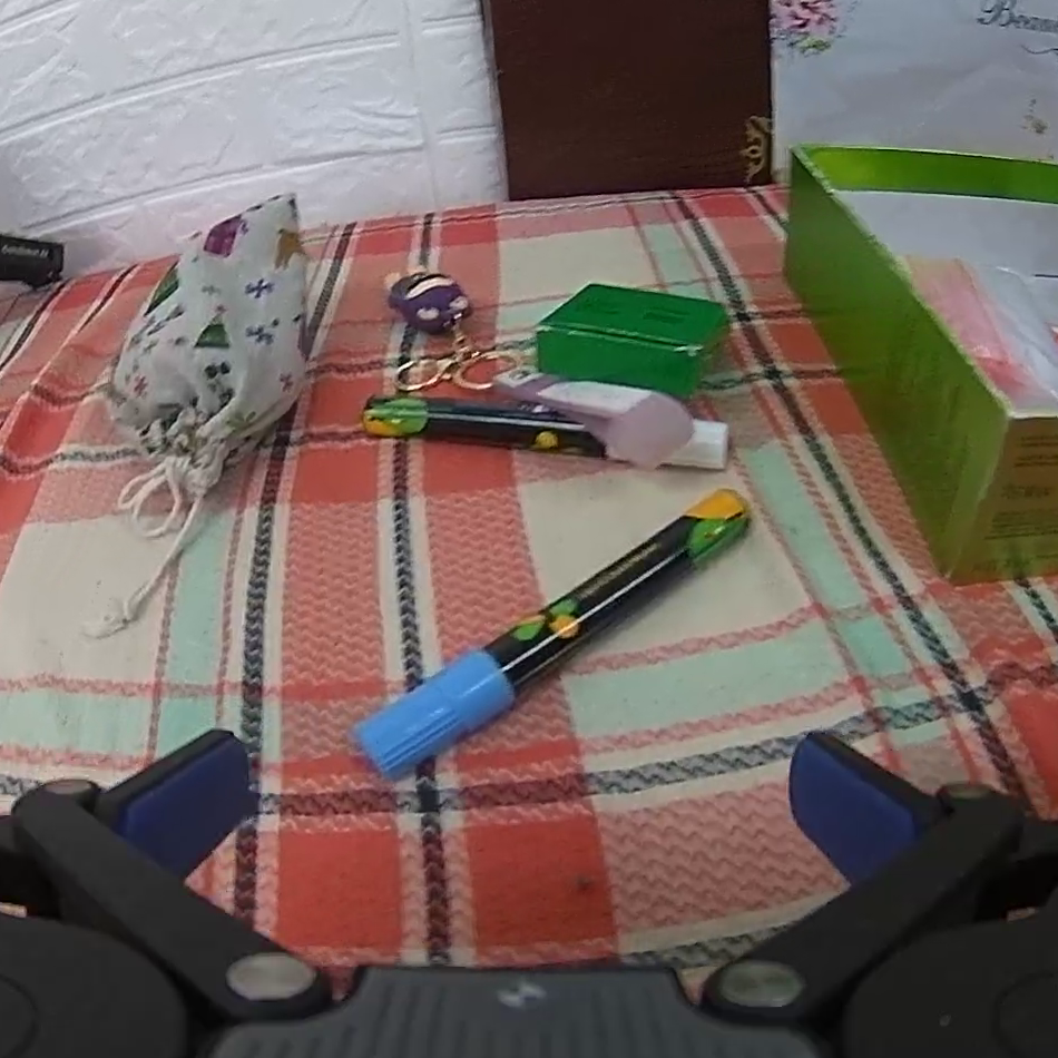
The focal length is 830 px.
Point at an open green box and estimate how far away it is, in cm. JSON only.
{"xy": [961, 362], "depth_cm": 21.1}
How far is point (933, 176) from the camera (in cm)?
33.4
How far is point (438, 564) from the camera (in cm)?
26.6
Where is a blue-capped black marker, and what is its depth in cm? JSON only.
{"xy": [555, 620], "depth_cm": 22.5}
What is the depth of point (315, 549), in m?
0.275
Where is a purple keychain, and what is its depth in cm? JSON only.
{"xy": [440, 317], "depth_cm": 35.3}
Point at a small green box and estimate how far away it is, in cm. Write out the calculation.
Pixel: (633, 340)
Edge pixels: (539, 321), (719, 353)
Span in pixels = √((719 - 539)² + (353 - 321)²) = 183 px
Physical span ≈ 6.4 cm
Depth = focal length × physical span / span in pixels = 830 × 6.4 / 183 = 29.0 cm
